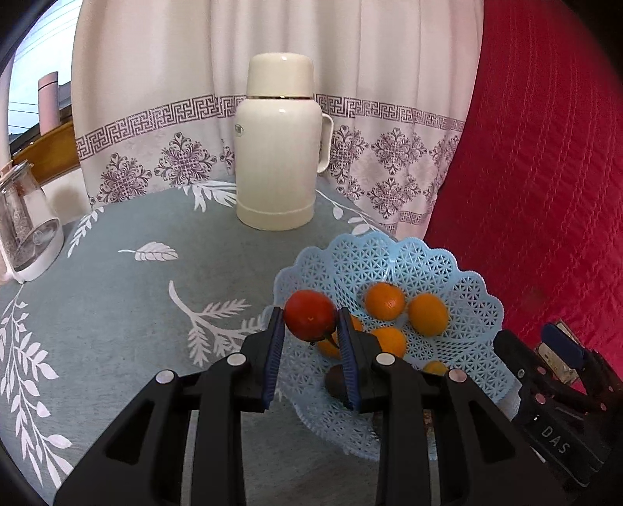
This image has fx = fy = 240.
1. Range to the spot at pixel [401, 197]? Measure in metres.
roughly 0.742 m
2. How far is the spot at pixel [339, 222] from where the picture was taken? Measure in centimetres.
roughly 35.7 cm
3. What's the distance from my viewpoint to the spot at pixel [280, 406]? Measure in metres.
roughly 0.156 m
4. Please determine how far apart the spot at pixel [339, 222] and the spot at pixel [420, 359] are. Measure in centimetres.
roughly 22.9 cm
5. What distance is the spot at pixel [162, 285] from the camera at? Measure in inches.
roughly 9.2 in
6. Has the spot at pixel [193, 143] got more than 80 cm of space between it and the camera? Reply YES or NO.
NO
